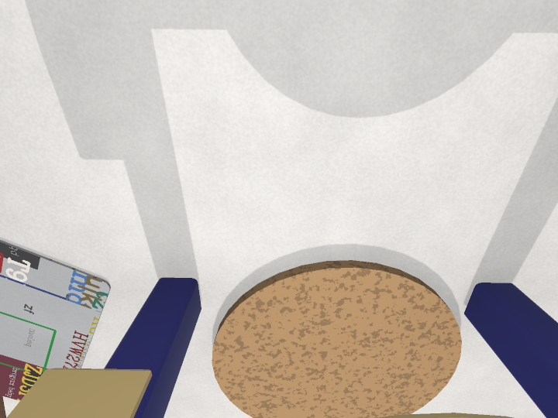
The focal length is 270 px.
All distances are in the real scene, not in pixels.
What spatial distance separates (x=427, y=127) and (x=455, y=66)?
0.01 metres

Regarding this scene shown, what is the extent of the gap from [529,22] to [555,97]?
0.067 ft

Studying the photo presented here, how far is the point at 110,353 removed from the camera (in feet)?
0.36

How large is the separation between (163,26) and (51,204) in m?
0.06

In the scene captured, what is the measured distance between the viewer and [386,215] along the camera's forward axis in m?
0.08

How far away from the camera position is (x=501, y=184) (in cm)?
8.0

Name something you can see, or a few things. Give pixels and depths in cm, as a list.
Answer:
- card [43,316]: 10.1 cm
- coaster [336,344]: 10.2 cm

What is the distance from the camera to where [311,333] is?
100 millimetres

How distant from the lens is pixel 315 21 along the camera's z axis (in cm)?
6.3

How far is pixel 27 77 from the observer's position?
6.8cm

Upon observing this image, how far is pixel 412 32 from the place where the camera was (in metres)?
0.06

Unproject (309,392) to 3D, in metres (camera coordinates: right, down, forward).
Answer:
(0.013, 0.077, 0.114)

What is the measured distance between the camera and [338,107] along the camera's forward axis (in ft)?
0.23

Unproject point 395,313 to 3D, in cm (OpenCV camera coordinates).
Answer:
(4.1, 3.6, 9.6)
